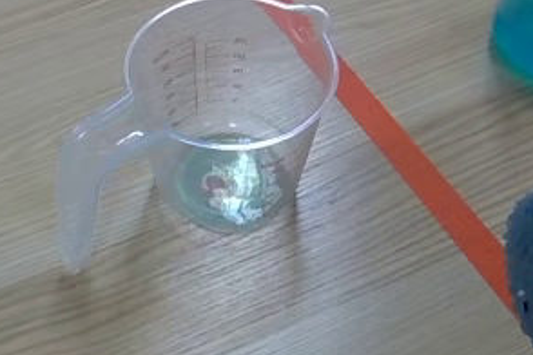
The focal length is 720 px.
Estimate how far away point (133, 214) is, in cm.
37.4
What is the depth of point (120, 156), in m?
0.304
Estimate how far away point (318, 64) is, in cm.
32.4
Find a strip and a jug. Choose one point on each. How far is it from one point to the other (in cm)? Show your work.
Strip: at (387, 133), depth ≈ 39.7 cm
Jug: at (229, 73), depth ≈ 36.8 cm
Offset in the image plane ≈ 9.5 cm
Depth offset = 39.7 - 36.8 = 2.9 cm
Distance = √(offset in the image plane² + depth offset²) = √(9.5² + 2.9²) = 9.9 cm
